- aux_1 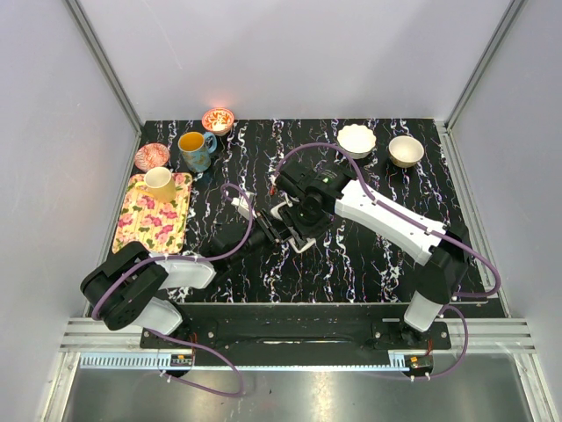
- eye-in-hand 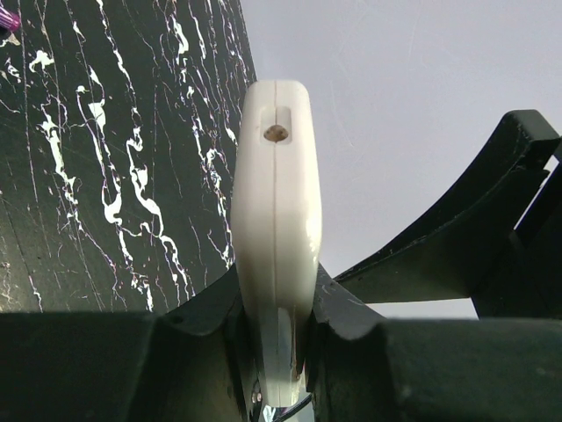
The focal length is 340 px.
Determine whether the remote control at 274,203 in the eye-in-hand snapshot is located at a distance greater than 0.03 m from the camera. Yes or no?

yes

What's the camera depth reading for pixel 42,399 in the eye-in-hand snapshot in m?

approximately 0.029 m

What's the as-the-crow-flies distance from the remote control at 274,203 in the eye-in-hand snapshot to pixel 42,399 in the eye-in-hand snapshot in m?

approximately 0.042 m

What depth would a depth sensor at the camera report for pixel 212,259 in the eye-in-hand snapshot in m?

approximately 0.396 m

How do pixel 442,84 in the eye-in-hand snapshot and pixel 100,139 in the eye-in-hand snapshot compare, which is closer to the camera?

pixel 100,139 in the eye-in-hand snapshot

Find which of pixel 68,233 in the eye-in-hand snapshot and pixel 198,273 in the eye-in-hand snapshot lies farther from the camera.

pixel 198,273 in the eye-in-hand snapshot

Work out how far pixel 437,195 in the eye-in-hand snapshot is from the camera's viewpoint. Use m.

approximately 0.677 m

